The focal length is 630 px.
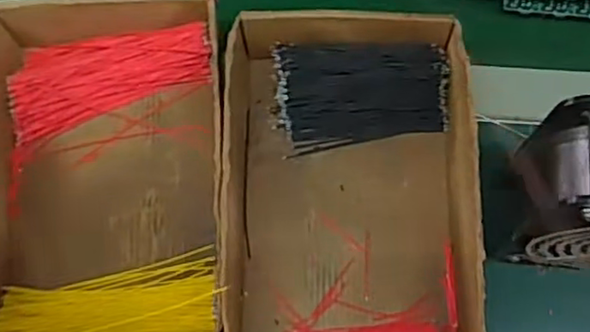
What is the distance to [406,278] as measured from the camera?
0.406 m

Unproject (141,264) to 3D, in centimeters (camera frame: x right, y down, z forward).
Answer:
(-9.9, 6.4, 41.8)

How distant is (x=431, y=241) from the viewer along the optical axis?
411 mm

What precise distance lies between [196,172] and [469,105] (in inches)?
7.27

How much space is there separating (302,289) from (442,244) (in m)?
0.097

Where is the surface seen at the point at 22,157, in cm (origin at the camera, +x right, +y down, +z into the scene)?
(-17.9, -0.5, 43.7)

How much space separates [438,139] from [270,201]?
0.399 ft

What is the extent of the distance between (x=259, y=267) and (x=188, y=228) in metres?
0.055

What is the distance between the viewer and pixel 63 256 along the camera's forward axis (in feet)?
1.376

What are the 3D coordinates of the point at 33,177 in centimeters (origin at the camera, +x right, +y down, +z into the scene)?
(-17.1, 0.8, 43.4)

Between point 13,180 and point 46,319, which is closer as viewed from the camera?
point 46,319

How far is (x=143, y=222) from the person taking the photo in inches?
16.73

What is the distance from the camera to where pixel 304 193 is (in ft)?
1.391

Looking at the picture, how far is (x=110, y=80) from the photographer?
44.4cm

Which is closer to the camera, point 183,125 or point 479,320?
point 479,320

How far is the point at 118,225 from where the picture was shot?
42.5 centimetres

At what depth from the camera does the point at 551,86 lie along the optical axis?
55.4cm

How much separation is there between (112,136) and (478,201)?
0.812 feet

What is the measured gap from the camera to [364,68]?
42.7 centimetres

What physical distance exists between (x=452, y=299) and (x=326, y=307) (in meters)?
0.081

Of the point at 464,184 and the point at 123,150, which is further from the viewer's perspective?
the point at 123,150
